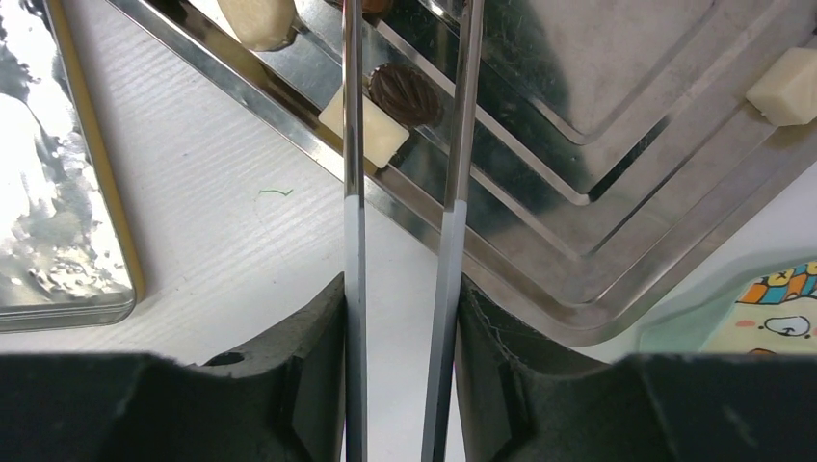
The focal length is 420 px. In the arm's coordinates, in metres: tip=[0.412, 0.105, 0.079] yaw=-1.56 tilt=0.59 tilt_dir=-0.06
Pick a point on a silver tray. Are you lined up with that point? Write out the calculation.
Silver tray: at (631, 158)
Spot straight below the gripper: (398, 230)
Gap right in the picture ≈ 0.117 m
Gap up in the picture ≈ 0.034 m
Picture right, in the arm's axes = (cos(yaw), sin(yaw)) = (cos(-1.56), sin(-1.56)) = (0.011, -1.000)
Picture up, in the arm's axes = (-sin(yaw), cos(yaw)) = (1.000, 0.011)
Move = gap right × picture right + gap up × picture up = 0.117 × (0.011, -1.000) + 0.034 × (1.000, 0.011) = (0.035, -0.117) m
New position = tip + move = (0.412, 0.105) + (0.035, -0.117) = (0.447, -0.012) m
Distance to move = √(0.035² + (-0.117)²) = 0.122 m
Lined up (within 0.02 m)? 0.122 ≥ 0.02, so no
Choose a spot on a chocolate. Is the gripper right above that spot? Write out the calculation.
Chocolate: at (401, 90)
Spot straight below the gripper: (398, 230)
Gap right in the picture ≈ 0.003 m
Gap up in the picture ≈ 0.065 m
Picture right, in the arm's axes = (cos(yaw), sin(yaw)) = (cos(-1.56), sin(-1.56)) = (0.011, -1.000)
Picture up, in the arm's axes = (-sin(yaw), cos(yaw)) = (1.000, 0.011)
Move = gap right × picture right + gap up × picture up = 0.003 × (0.011, -1.000) + 0.065 × (1.000, 0.011) = (0.065, -0.002) m
New position = tip + move = (0.412, 0.105) + (0.065, -0.002) = (0.477, 0.103) m
Distance to move = √(0.065² + (-0.002)²) = 0.065 m
Lined up (within 0.02 m)? 0.065 ≥ 0.02, so no
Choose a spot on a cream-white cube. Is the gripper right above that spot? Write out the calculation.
Cream-white cube: at (781, 95)
Spot straight below the gripper: (398, 230)
Gap right in the picture ≈ 0.173 m
Gap up in the picture ≈ 0.063 m
Picture right, in the arm's axes = (cos(yaw), sin(yaw)) = (cos(-1.56), sin(-1.56)) = (0.011, -1.000)
Picture up, in the arm's axes = (-sin(yaw), cos(yaw)) = (1.000, 0.011)
Move = gap right × picture right + gap up × picture up = 0.173 × (0.011, -1.000) + 0.063 × (1.000, 0.011) = (0.065, -0.172) m
New position = tip + move = (0.412, 0.105) + (0.065, -0.172) = (0.477, -0.067) m
Distance to move = √(0.065² + (-0.172)²) = 0.184 m
Lined up (within 0.02 m)? 0.184 ≥ 0.02, so no
